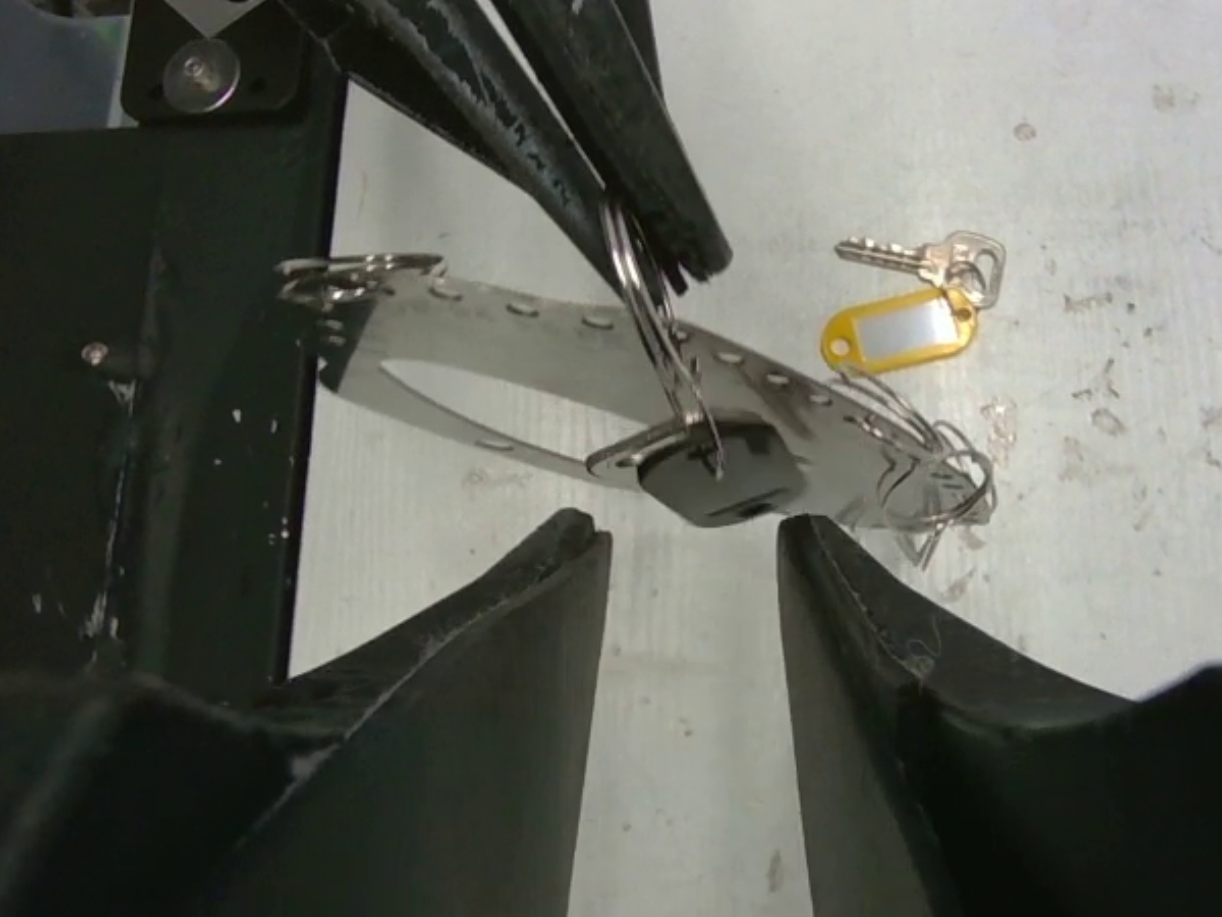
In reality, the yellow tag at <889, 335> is 2.2 cm wide.
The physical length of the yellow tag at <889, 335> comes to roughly 4.9 cm.
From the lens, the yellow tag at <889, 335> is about 28.2 cm away.
